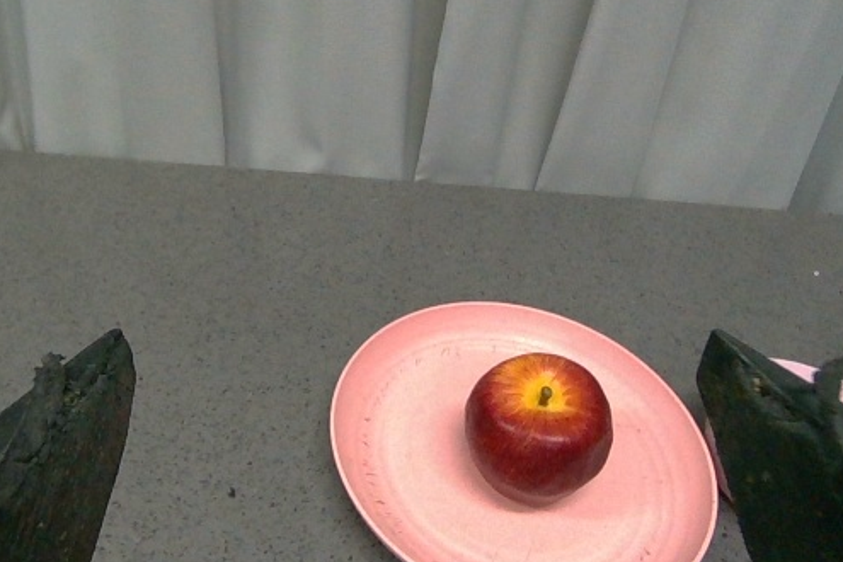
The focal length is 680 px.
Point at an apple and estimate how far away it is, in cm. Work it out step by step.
Position in the image: (539, 414)
Endpoints: (505, 360), (571, 492)
Span in the image = √((571 − 505)² + (492 − 360)²) = 148 px
Real span ≈ 7.7 cm
Distance from the camera = focal length × real span ÷ span in the image = 680 × 7.7 ÷ 148 = 35.4 cm
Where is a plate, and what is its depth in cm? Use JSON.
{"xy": [591, 557], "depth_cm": 36.7}
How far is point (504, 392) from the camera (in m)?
0.375
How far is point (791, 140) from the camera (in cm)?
66.9
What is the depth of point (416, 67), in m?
0.659
